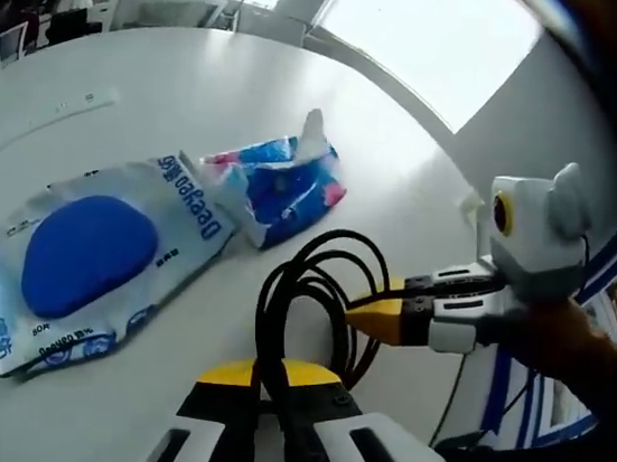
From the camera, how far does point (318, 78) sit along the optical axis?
0.51 m

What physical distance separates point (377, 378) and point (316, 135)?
0.23 m

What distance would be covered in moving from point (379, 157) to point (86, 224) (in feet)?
1.37

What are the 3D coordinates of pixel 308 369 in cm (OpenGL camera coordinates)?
(0.1, -6.0, -9.0)

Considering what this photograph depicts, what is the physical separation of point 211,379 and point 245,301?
89 mm

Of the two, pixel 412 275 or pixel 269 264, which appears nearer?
pixel 269 264

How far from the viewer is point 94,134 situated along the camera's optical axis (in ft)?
0.55

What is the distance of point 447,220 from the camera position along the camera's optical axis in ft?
1.40

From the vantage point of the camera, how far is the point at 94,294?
0.11 metres

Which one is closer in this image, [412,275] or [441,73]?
[412,275]

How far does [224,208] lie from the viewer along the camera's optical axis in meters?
0.18

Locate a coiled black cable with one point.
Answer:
(324, 241)

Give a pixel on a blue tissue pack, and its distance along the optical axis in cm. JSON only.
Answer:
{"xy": [286, 182], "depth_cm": 20.4}

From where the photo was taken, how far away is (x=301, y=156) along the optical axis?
0.21m

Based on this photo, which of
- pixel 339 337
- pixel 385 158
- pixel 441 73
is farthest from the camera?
pixel 441 73

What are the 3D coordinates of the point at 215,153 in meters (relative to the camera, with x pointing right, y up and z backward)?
(-0.095, 0.083, -0.226)

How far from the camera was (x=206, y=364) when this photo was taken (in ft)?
0.42

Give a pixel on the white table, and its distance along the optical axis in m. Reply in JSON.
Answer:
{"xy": [213, 87], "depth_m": 0.297}

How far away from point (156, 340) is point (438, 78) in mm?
2119

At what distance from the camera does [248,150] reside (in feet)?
0.80

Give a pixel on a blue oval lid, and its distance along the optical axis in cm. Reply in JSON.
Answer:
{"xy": [90, 255], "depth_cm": 11.3}
